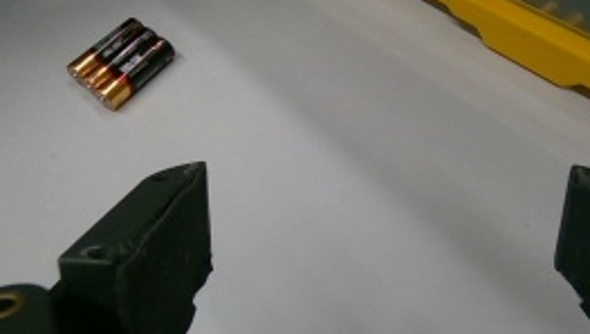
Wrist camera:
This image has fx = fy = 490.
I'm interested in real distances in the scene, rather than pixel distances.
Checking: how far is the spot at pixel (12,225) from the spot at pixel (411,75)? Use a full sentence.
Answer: The distance of the spot at pixel (12,225) from the spot at pixel (411,75) is about 20.8 cm.
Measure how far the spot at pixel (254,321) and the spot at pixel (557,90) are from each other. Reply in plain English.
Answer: Straight-line distance, the spot at pixel (254,321) to the spot at pixel (557,90): 18.6 cm.
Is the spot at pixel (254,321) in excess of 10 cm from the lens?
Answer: yes
